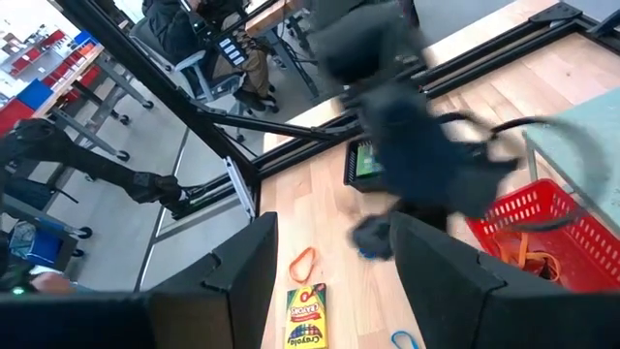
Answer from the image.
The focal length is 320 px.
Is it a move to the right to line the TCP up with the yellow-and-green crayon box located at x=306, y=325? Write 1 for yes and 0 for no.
0
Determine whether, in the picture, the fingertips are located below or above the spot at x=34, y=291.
In the picture, the fingertips are above the spot at x=34, y=291.
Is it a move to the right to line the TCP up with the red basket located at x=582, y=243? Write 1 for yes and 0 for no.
1
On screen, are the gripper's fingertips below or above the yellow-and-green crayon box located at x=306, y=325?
In the picture, the gripper's fingertips are above the yellow-and-green crayon box located at x=306, y=325.
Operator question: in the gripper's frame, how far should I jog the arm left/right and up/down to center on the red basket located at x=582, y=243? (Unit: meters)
Shift 0.314 meters right and 0.153 meters down.
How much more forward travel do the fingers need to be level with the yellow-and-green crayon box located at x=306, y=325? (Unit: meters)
0.274 meters or so.
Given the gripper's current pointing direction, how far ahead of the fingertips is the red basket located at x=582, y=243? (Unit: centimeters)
About 22.1 centimeters.
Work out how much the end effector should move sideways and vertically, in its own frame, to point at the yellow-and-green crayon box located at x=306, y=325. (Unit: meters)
It's 0.014 meters left and 0.334 meters down.
